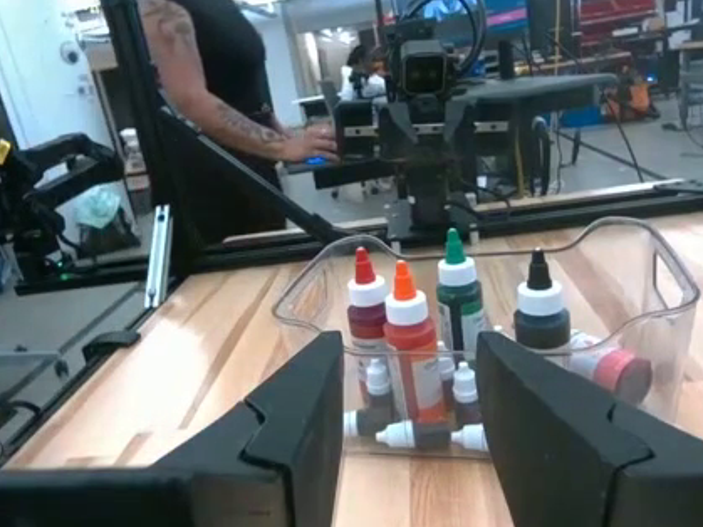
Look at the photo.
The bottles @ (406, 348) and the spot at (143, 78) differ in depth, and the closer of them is the bottles @ (406, 348).
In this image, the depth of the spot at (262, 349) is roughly 53 cm.
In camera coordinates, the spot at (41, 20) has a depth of 307 cm.
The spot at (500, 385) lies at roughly 9 cm from the camera.
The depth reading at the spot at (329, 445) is 9 cm.
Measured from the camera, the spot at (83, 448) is 42 cm away.
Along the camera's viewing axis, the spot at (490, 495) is 32 cm out.
